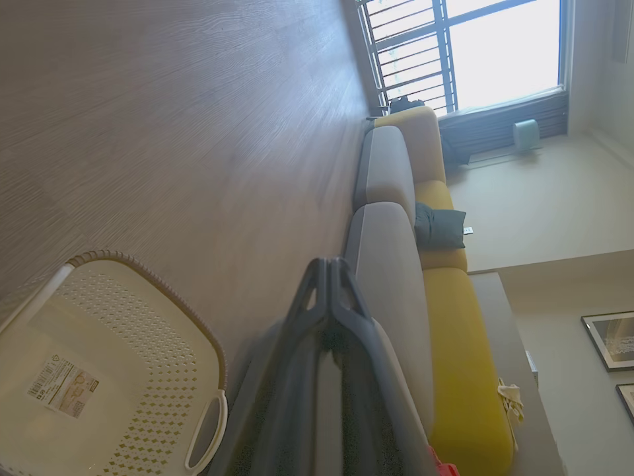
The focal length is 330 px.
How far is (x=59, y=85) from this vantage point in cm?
50.0

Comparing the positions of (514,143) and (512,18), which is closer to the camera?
(512,18)

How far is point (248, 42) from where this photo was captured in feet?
3.579

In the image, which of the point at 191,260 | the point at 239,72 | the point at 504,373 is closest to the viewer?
the point at 191,260

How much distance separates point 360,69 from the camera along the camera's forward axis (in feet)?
10.160

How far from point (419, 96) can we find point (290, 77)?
2.308 metres

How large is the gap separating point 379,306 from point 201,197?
2.594 ft

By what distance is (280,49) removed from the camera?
1.341 metres

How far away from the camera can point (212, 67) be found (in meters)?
0.882

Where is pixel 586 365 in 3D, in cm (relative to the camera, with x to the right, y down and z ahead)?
(153.9, 73.6, 172.4)

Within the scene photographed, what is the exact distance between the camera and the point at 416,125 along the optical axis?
2.604 meters

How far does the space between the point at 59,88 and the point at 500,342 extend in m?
2.056

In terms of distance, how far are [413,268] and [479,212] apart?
1.491m

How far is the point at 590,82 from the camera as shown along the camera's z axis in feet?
8.659

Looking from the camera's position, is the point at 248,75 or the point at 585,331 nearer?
the point at 248,75

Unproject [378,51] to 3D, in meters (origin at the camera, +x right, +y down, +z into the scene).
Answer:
(0.595, -1.833, 3.062)

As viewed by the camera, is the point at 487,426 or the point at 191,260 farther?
the point at 487,426

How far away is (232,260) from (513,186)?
108.27 inches

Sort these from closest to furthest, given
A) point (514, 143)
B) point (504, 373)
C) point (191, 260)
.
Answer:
point (191, 260) < point (504, 373) < point (514, 143)

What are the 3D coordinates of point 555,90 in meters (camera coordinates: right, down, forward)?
(2.250, -1.400, 2.820)

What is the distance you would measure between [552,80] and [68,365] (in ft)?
12.794

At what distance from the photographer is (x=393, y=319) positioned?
119.8cm

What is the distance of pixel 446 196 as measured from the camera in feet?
8.249
